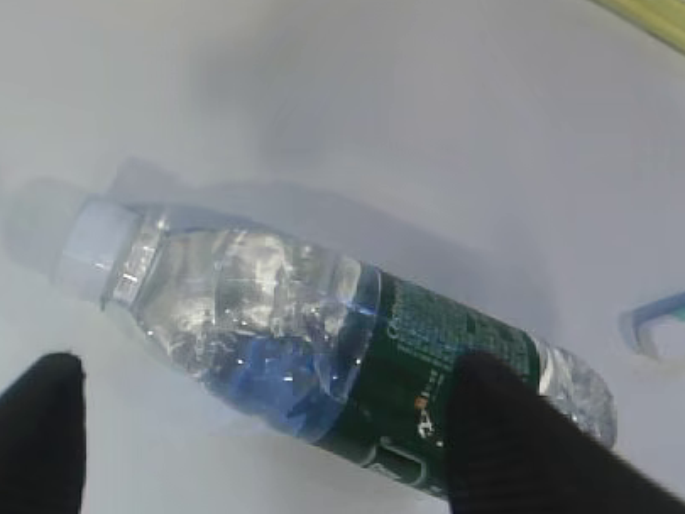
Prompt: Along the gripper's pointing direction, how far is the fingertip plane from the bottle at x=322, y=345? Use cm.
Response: About 11.3 cm.

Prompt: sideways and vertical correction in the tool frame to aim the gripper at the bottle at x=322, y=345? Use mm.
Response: Right by 18 mm, then down by 59 mm.

